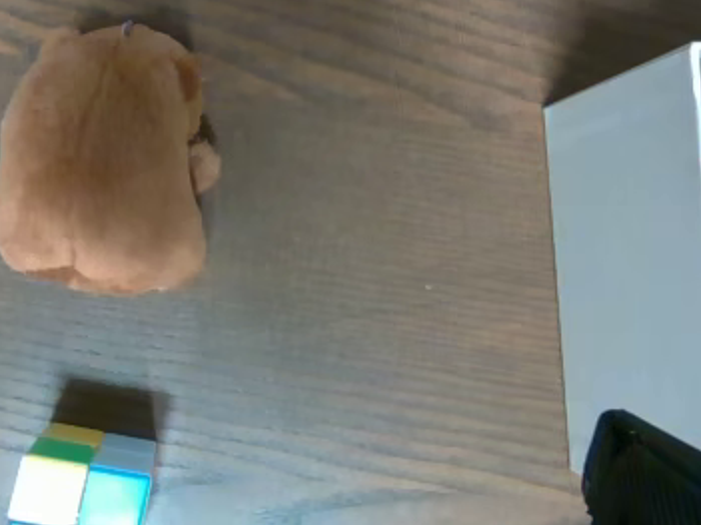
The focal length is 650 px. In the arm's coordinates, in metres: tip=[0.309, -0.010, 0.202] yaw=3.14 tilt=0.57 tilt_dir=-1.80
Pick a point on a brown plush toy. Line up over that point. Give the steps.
Brown plush toy: at (100, 156)
Spot straight below the gripper: (202, 329)
Gap right in the image ≈ -0.040 m
Gap up in the image ≈ 0.066 m
Image right, in the arm's axes = (cos(yaw), sin(yaw)) = (cos(3.14), sin(3.14)) = (-1.000, 0.002)
Image up, in the arm's axes = (-sin(yaw), cos(yaw)) = (-0.002, -1.000)
Move = gap right × image right + gap up × image up = -0.040 × (-1.000, 0.002) + 0.066 × (-0.002, -1.000) = (0.040, -0.066) m
Target = tip + move = (0.309, -0.010) + (0.040, -0.066) = (0.349, -0.076) m
Length of the move = √(0.040² + (-0.066)²) = 0.077 m
Lined up before moving (within 0.02 m)? 0.077 ≥ 0.02, so no
